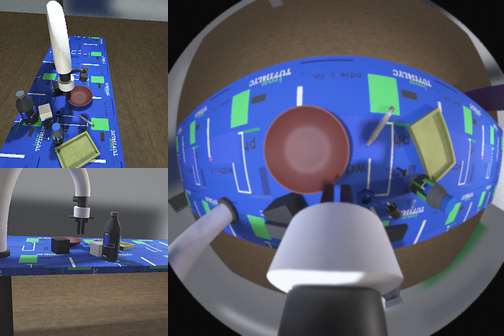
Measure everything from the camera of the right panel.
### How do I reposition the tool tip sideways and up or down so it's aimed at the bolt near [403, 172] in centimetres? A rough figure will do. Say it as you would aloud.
thirteen centimetres to the right, zero centimetres up

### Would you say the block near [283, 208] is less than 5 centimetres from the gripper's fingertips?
no

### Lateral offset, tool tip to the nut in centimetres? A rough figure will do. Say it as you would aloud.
six centimetres to the right

